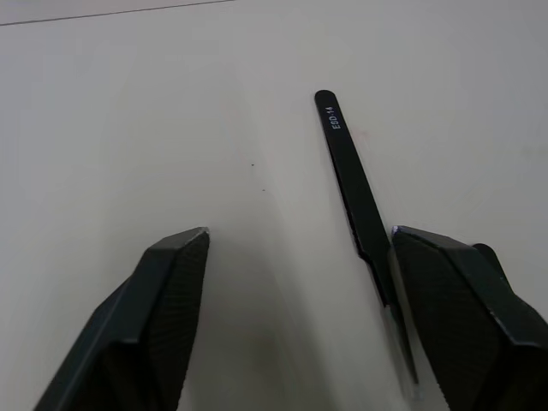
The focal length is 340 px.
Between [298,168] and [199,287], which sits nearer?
[199,287]

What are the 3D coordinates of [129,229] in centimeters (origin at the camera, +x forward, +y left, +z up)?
(10.0, 4.2, -0.7)

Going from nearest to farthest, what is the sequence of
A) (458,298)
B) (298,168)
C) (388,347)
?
(458,298) → (388,347) → (298,168)

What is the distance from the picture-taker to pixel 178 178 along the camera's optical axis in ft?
0.35

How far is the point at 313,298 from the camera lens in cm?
9.3

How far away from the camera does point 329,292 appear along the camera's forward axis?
0.308 ft

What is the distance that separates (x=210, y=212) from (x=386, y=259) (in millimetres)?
54

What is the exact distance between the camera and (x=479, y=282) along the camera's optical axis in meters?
0.06

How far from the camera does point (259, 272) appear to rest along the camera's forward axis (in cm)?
9.6

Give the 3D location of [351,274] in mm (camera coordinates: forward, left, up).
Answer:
(96, -22, -20)

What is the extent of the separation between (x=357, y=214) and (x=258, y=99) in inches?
2.22

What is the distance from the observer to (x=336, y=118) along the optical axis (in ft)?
0.40

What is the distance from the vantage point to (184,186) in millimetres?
107

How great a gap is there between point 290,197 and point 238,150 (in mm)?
24

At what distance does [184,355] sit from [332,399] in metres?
0.04

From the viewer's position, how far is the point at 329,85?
130 millimetres

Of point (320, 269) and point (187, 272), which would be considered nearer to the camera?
point (187, 272)

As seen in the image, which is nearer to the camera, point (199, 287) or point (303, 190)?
point (199, 287)

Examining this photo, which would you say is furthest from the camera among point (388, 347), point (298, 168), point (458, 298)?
point (298, 168)

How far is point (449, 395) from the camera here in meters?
0.07

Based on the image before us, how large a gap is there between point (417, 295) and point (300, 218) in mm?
40

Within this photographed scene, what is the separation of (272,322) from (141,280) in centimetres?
3.9

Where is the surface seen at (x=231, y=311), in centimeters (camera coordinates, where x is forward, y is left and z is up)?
(9.1, 1.1, -2.8)
